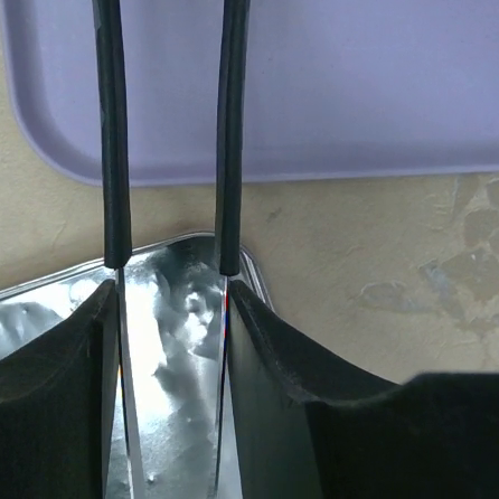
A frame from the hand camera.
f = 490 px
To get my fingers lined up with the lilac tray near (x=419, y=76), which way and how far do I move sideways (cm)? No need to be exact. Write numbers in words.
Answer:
right by nine centimetres
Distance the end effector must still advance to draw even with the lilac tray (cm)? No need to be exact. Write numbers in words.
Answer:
eight centimetres
